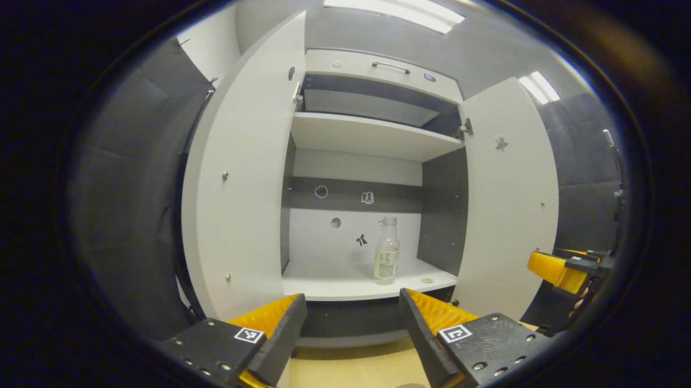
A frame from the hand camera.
depth of the point at (x=375, y=335)
(in millimeters)
391 mm
The point at (x=394, y=264) from the point at (x=375, y=335), distance, in millimeters?
279 mm
Estimate the distance from the camera to the point at (x=225, y=281). (in millimeters)
111 mm
Could you check if the point at (x=328, y=193) is closer to the camera than 950 mm?
yes
Tell me the distance from the viewpoint to the point at (x=375, y=279). (in millimeters)
469 mm
